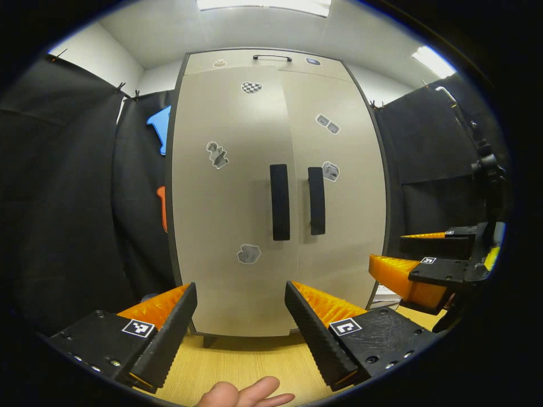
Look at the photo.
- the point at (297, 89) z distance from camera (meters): 0.318
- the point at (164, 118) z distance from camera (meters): 0.718
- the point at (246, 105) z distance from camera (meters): 0.297
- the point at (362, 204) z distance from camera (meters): 0.340
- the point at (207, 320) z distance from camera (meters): 0.277
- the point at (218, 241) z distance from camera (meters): 0.285
